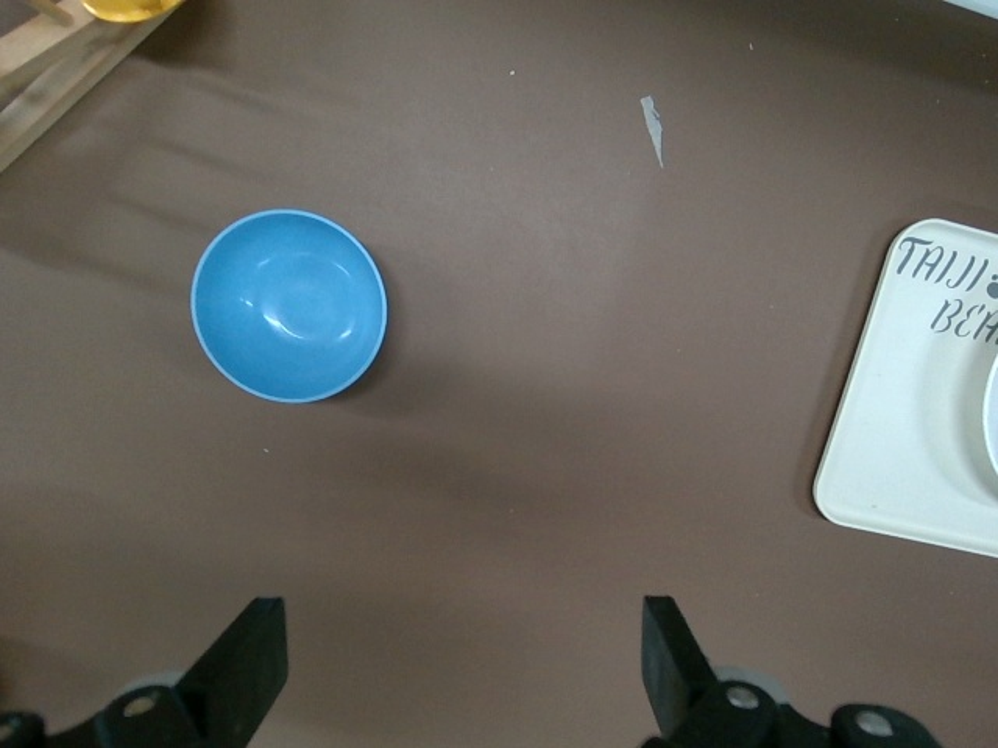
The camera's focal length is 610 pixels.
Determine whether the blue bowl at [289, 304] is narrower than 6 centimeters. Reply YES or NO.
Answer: NO.
